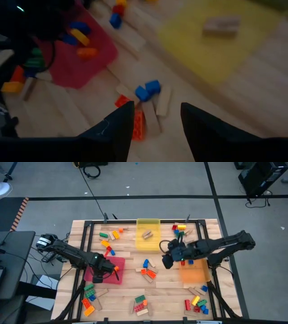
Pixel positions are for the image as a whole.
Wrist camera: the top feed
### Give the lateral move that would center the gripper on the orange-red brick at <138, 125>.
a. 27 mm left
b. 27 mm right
a.

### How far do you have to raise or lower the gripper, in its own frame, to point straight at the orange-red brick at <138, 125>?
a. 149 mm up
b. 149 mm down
b.

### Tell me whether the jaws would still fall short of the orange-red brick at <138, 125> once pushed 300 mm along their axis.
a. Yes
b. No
b.

